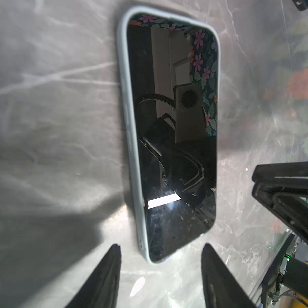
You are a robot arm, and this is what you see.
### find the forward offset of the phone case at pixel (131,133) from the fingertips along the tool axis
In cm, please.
3.5 cm.

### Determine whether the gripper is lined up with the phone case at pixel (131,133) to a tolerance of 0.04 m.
No.

